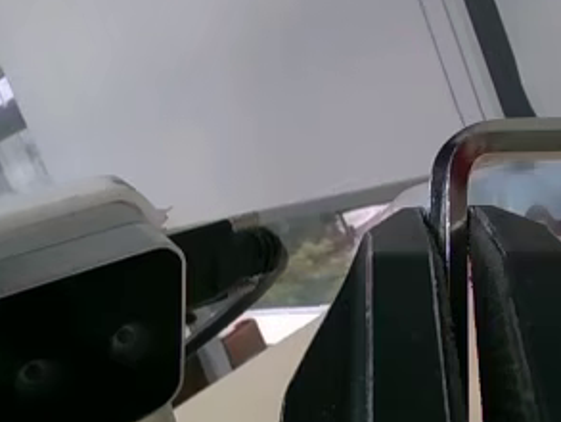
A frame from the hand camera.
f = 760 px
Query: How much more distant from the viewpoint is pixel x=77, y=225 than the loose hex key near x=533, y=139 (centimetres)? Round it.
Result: 5 centimetres
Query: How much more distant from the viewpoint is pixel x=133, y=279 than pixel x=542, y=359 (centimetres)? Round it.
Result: 8 centimetres
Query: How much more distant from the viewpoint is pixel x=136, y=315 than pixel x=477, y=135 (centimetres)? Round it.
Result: 5 centimetres
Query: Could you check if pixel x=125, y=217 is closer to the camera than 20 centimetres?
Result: yes
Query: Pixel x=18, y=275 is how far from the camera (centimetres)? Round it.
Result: 13 centimetres
